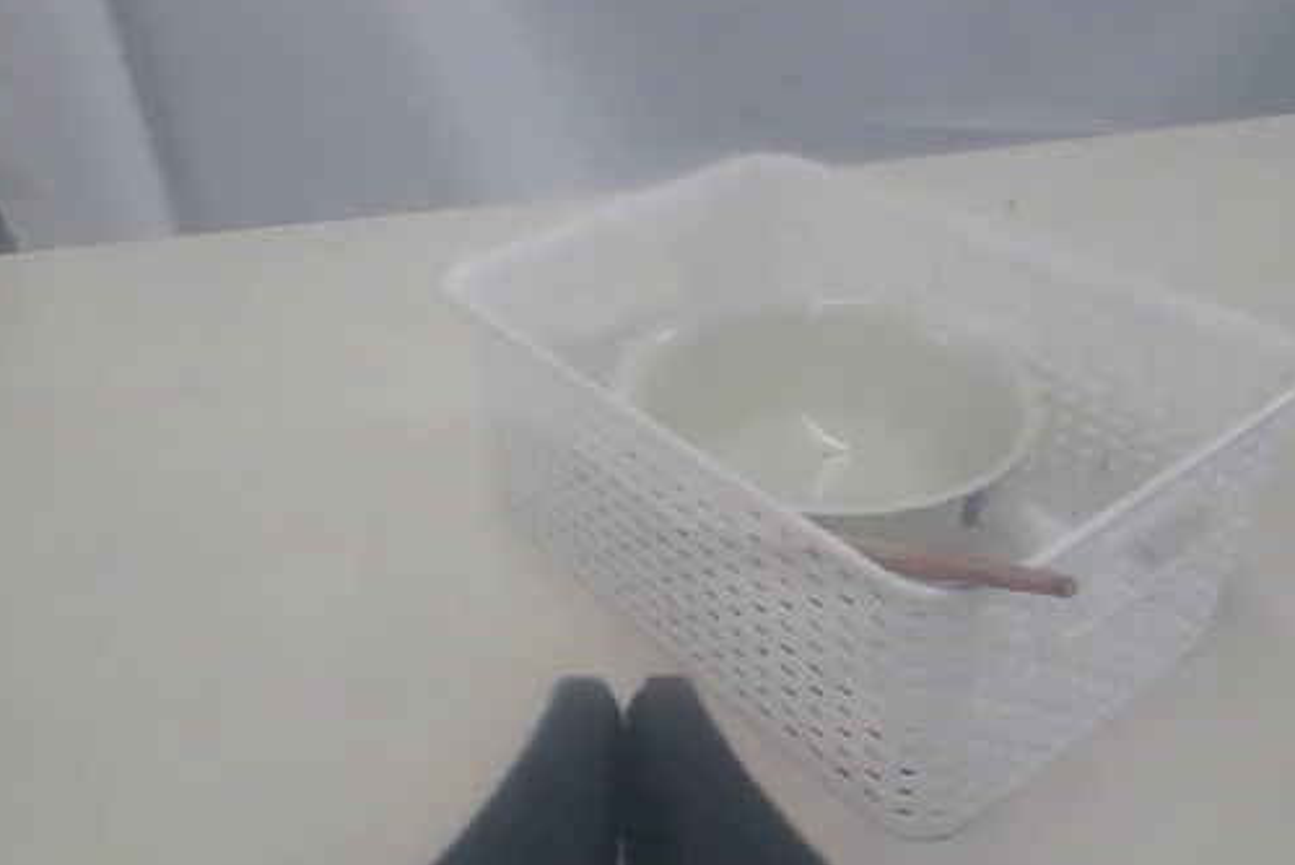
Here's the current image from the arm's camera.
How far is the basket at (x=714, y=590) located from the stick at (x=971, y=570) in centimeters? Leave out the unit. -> 8.3
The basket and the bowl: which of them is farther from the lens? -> bowl
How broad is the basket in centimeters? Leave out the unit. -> 24.5
